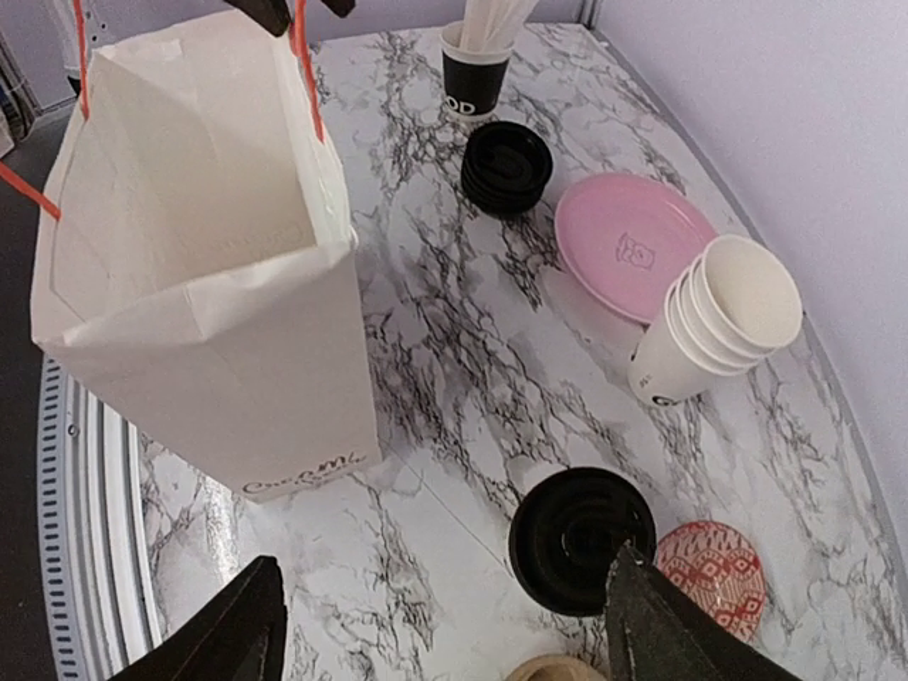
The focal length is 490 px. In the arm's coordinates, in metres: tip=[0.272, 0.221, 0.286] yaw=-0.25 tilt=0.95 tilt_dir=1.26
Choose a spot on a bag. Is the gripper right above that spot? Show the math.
Bag: pixel (196, 291)
Going straight down, the gripper lands at: (416, 580)
Error right in the image ≈ -0.073 m
Error up in the image ≈ 0.076 m
Image right, in the arm's axes = (cos(yaw), sin(yaw)) = (cos(-0.25), sin(-0.25)) = (0.969, -0.247)
Image up, in the arm's axes = (-sin(yaw), cos(yaw)) = (0.247, 0.969)
Move = error right * image right + error up * image up = -0.073 * (0.969, -0.247) + 0.076 * (0.247, 0.969) = (-0.052, 0.092) m
Goal = tip + move = (0.272, 0.221) + (-0.052, 0.092) = (0.220, 0.313) m
Length of the move = sqrt((-0.052)^2 + 0.092^2) = 0.106 m
Lined up (within 0.02 m)? 0.106 >= 0.02, so no
